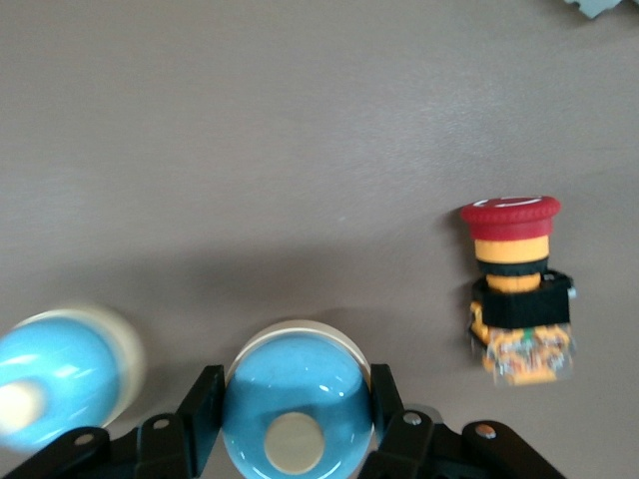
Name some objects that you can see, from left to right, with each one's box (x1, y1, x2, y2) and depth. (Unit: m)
- light blue plastic part: [0, 318, 121, 452]; 0.162 m
- light blue plastic part: [223, 333, 372, 479]; 0.130 m
- red emergency stop button: [461, 196, 561, 241]; 0.147 m

